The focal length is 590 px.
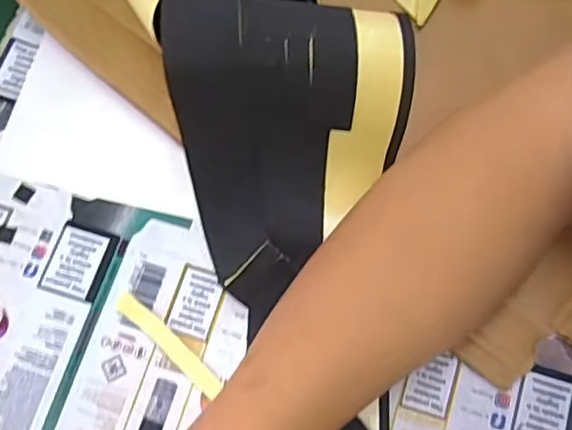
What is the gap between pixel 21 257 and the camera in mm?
338

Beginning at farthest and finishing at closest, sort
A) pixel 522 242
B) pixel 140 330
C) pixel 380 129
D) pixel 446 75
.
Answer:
pixel 446 75 > pixel 140 330 > pixel 380 129 > pixel 522 242

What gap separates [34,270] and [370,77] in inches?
8.37

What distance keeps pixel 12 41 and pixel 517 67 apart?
1.022 feet

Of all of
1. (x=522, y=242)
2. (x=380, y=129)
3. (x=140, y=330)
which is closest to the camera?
(x=522, y=242)

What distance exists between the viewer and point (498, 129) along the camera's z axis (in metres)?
0.258

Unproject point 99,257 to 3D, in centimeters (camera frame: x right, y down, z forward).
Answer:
(-10.5, 2.4, 33.7)

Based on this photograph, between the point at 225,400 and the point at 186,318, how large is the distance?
0.066 m

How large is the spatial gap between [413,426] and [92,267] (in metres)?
0.196

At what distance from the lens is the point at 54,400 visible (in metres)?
0.316

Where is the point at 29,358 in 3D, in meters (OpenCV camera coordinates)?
(-0.137, 0.078, 0.322)

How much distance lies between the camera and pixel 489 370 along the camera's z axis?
0.993 ft

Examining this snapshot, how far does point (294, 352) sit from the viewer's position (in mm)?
260

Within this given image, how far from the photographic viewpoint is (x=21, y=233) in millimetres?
342

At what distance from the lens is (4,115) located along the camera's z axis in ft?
1.189

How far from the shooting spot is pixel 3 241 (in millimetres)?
341

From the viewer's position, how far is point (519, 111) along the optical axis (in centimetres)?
25.9

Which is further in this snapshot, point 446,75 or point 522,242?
point 446,75

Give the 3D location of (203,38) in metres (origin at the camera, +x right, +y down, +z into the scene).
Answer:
(-0.037, -0.080, 0.271)

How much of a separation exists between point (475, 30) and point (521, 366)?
200mm

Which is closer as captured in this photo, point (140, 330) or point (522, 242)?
point (522, 242)

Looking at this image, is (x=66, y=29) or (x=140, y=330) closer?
(x=140, y=330)

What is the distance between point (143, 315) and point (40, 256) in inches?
2.74
